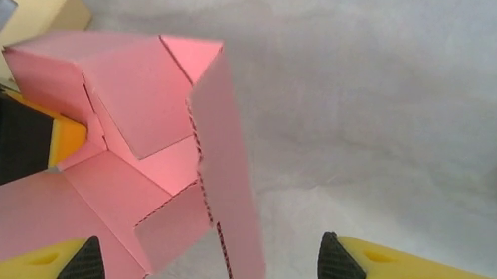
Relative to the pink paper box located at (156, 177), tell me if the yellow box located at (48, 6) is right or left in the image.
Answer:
left
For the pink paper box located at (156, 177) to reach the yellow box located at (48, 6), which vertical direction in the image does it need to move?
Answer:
up
